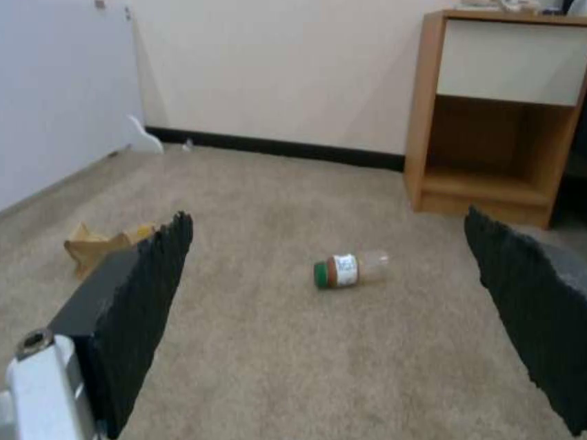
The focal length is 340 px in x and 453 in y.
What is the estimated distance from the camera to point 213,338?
60.8cm

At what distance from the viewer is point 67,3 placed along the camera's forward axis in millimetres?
1056

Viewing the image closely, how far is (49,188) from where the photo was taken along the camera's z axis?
1.05 m

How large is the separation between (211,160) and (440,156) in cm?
87.6

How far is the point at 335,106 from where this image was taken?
1.30 m

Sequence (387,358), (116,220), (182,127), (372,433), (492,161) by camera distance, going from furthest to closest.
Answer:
(182,127) → (492,161) → (116,220) → (387,358) → (372,433)

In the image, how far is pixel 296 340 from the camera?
61.0 centimetres

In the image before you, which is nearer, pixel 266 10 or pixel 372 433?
pixel 372 433

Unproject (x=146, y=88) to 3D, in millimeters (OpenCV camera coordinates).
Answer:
(-615, -415, 1433)

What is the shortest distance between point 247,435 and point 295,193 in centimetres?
71.2

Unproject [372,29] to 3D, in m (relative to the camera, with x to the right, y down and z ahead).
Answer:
(0.283, -0.507, 1.185)

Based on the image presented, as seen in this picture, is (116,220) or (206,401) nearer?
(206,401)

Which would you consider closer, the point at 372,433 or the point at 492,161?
the point at 372,433

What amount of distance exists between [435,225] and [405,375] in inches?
20.12

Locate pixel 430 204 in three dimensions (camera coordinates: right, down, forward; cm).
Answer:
(42.7, -3.7, 103.2)

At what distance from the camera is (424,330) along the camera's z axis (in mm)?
640

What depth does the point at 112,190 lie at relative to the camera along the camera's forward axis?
108.3 centimetres

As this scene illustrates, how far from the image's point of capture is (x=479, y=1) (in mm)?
952

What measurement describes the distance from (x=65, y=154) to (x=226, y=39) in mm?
630

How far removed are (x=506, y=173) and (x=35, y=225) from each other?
1441mm

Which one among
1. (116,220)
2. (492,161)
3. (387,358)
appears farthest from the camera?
(492,161)

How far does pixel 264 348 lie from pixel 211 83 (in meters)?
1.01

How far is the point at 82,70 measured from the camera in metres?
1.13
